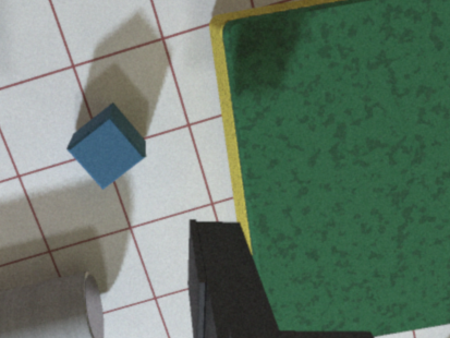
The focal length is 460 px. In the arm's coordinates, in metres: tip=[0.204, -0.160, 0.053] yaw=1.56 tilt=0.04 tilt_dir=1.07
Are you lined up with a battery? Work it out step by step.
Battery: pixel (25, 324)
Going straight down, the gripper lands at: (94, 169)
Gap right in the image ≈ -0.022 m
Gap up in the image ≈ -0.045 m
Image right, in the arm's axes = (cos(yaw), sin(yaw)) = (cos(1.56), sin(1.56)) = (0.011, 1.000)
Image up, in the arm's axes = (-sin(yaw), cos(yaw)) = (-1.000, 0.011)
Move = gap right × image right + gap up × image up = -0.022 × (0.011, 1.000) + (-0.045) × (-1.000, 0.011) = (0.045, -0.022) m
New position = tip + move = (0.204, -0.160) + (0.045, -0.022) = (0.249, -0.182) m
Length of the move = √(0.045² + (-0.022)²) = 0.050 m
Lined up (within 0.02 m)? 0.050 ≥ 0.02, so no
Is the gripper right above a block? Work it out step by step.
Block: pixel (107, 146)
Going straight down, the gripper lands at: (94, 169)
Gap right in the image ≈ 0.007 m
Gap up in the image ≈ 0.015 m
Image right, in the arm's axes = (cos(yaw), sin(yaw)) = (cos(1.56), sin(1.56)) = (0.011, 1.000)
Image up, in the arm's axes = (-sin(yaw), cos(yaw)) = (-1.000, 0.011)
Move = gap right × image right + gap up × image up = 0.007 × (0.011, 1.000) + 0.015 × (-1.000, 0.011) = (-0.015, 0.007) m
New position = tip + move = (0.204, -0.160) + (-0.015, 0.007) = (0.189, -0.153) m
Length of the move = √((-0.015)² + 0.007²) = 0.017 m
Lined up (within 0.02 m)? 0.017 < 0.02, so yes
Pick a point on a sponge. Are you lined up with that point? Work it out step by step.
Sponge: pixel (360, 153)
Going straight down, the gripper lands at: (94, 169)
Gap right in the image ≈ 0.081 m
Gap up in the image ≈ 0.018 m
Image right, in the arm's axes = (cos(yaw), sin(yaw)) = (cos(1.56), sin(1.56)) = (0.011, 1.000)
Image up, in the arm's axes = (-sin(yaw), cos(yaw)) = (-1.000, 0.011)
Move = gap right × image right + gap up × image up = 0.081 × (0.011, 1.000) + 0.018 × (-1.000, 0.011) = (-0.017, 0.081) m
New position = tip + move = (0.204, -0.160) + (-0.017, 0.081) = (0.187, -0.079) m
Length of the move = √((-0.017)² + 0.081²) = 0.083 m
Lined up (within 0.02 m)? 0.083 ≥ 0.02, so no
